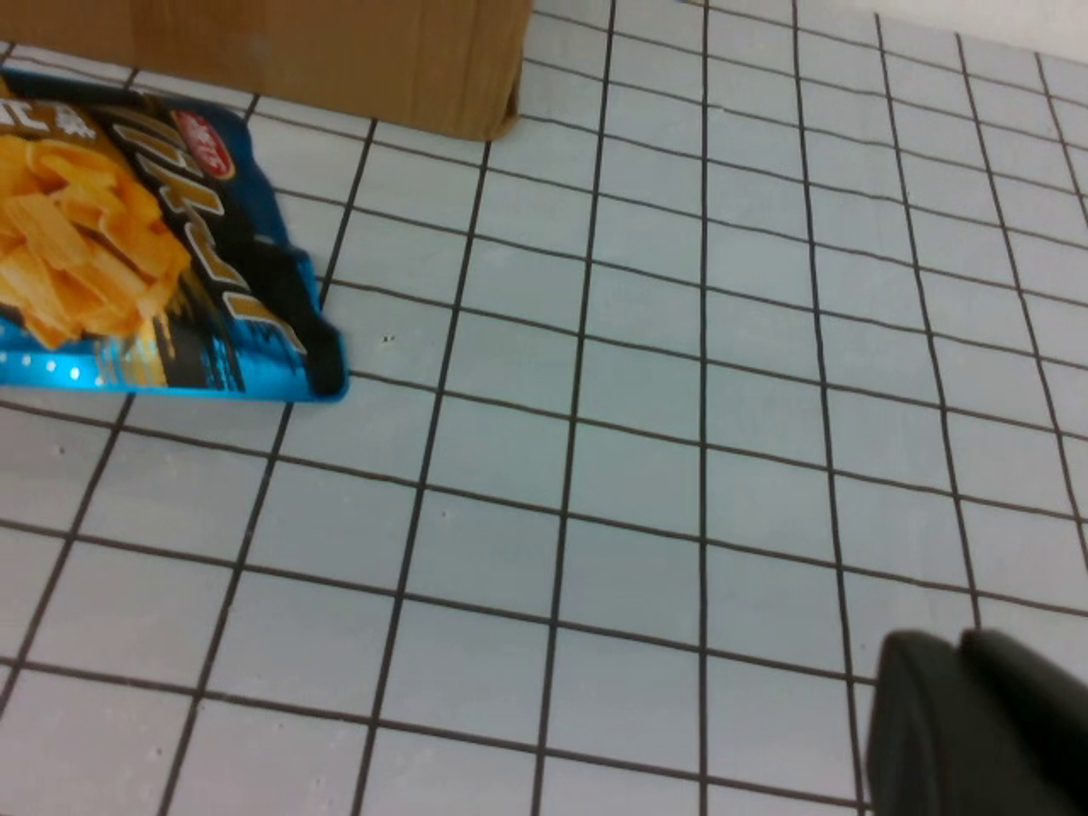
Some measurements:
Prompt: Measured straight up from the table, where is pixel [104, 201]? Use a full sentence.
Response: Relative to the table, the height of pixel [104, 201] is 46 millimetres.

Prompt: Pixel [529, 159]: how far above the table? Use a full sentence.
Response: Measured up from the table, pixel [529, 159] is at 0 millimetres.

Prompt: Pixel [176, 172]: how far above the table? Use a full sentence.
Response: Relative to the table, the height of pixel [176, 172] is 29 millimetres.

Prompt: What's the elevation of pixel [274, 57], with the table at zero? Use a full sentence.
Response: Pixel [274, 57] is 24 millimetres above the table.

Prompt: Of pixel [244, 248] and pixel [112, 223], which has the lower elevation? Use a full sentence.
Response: The one that's lower is pixel [244, 248].

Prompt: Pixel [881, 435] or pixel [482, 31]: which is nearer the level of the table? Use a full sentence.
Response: The one that's lower is pixel [881, 435].

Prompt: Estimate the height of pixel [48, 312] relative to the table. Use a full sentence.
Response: Relative to the table, the height of pixel [48, 312] is 46 millimetres.

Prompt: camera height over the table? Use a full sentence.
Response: The camera is 290 millimetres above the table.

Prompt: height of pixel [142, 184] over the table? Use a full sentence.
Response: Pixel [142, 184] is 41 millimetres above the table.

